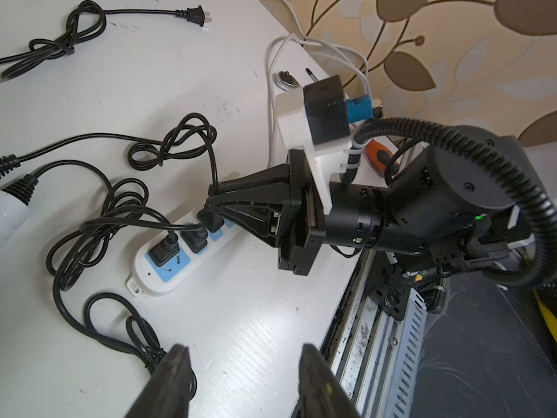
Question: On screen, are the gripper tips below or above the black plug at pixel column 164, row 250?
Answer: Below.

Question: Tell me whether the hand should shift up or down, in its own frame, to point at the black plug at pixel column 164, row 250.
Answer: Down.

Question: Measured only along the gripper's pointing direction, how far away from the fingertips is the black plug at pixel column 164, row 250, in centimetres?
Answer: Around 16.2 cm.

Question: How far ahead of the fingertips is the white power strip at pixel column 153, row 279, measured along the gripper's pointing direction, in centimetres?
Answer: Around 14.5 cm.

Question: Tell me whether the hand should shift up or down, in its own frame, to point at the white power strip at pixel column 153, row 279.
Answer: Down.

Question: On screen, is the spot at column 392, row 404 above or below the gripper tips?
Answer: Below.

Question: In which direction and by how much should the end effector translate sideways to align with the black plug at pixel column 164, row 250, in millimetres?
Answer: Left by 81 mm.

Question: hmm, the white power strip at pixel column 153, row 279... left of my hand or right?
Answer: Left.

